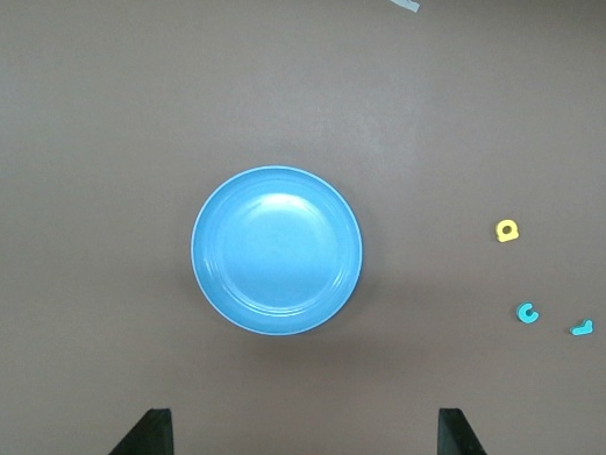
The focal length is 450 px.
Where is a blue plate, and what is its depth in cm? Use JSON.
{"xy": [276, 236], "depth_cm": 53.7}
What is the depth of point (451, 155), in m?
0.533
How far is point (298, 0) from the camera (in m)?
0.510
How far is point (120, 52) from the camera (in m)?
0.516
